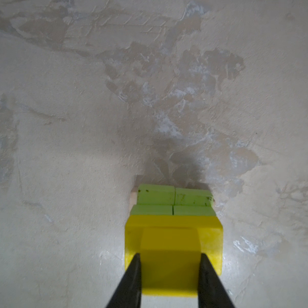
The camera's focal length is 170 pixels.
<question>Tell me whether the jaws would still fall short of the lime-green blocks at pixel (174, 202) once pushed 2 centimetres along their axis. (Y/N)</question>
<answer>Y</answer>
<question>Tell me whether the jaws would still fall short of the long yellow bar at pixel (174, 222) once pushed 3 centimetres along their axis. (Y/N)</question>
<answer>N</answer>
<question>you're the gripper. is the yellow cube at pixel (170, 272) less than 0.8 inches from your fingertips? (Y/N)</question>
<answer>Y</answer>
